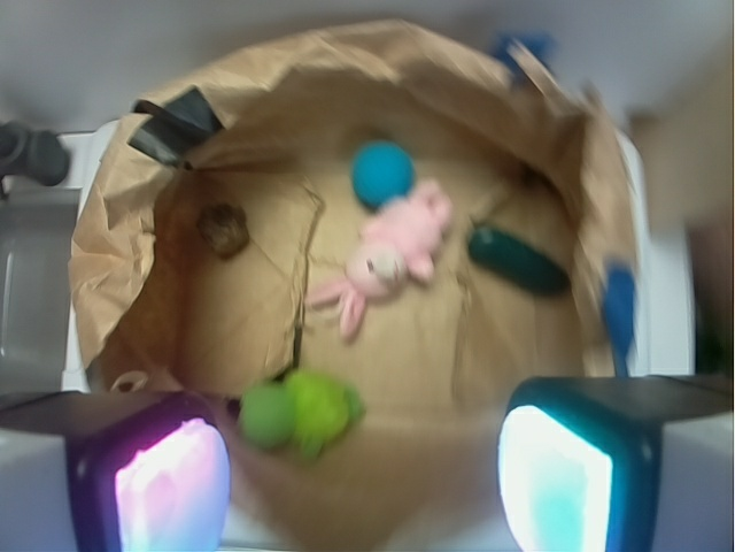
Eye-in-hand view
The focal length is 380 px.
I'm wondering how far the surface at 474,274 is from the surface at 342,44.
approximately 15.9 centimeters
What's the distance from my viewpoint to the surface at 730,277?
approximately 25.5 centimeters
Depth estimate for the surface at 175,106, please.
approximately 15.9 centimeters
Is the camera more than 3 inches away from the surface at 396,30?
yes
